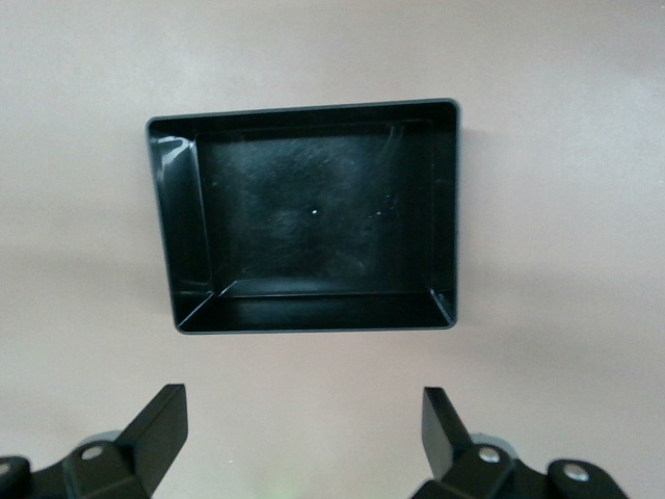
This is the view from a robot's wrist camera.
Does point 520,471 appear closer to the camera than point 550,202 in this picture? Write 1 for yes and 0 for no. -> 1
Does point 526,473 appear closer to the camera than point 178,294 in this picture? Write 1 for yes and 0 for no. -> 1
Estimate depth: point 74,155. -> The range from the camera to point 74,155 is 53.0 cm.
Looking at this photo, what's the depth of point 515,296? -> Point 515,296 appears at a camera distance of 52.8 cm.
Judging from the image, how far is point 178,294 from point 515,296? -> The distance from point 178,294 to point 515,296 is 42.5 cm.
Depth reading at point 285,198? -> From where the picture was taken, point 285,198 is about 51.7 cm away.
